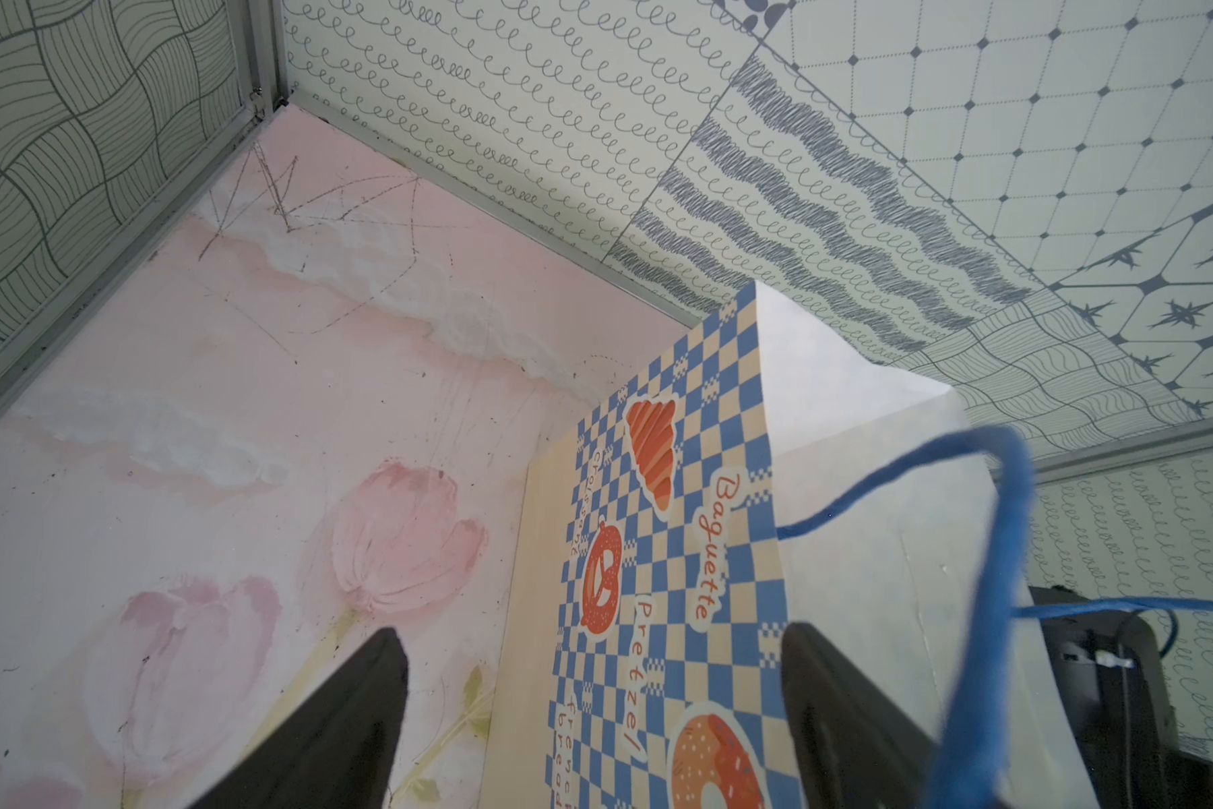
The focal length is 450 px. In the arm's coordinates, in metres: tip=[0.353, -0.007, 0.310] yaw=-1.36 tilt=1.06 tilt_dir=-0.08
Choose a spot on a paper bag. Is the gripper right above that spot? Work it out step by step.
Paper bag: at (691, 560)
Where the gripper would land: (412, 666)
Gap right in the image ~ 0.075 m
Gap up in the image ~ 0.034 m
Image right, in the arm's axes = (cos(yaw), sin(yaw)) = (cos(-1.36), sin(-1.36)) = (0.209, -0.978)
Image up, in the arm's axes = (-sin(yaw), cos(yaw)) = (0.978, 0.209)
Move = gap right * image right + gap up * image up = 0.075 * (0.209, -0.978) + 0.034 * (0.978, 0.209) = (0.049, -0.066) m
Target = tip + move = (0.353, -0.007) + (0.049, -0.066) = (0.402, -0.073) m
Distance to move = sqrt(0.049**2 + (-0.066)**2) = 0.082 m
Lined up (within 0.02 m)? 0.082 >= 0.02, so no
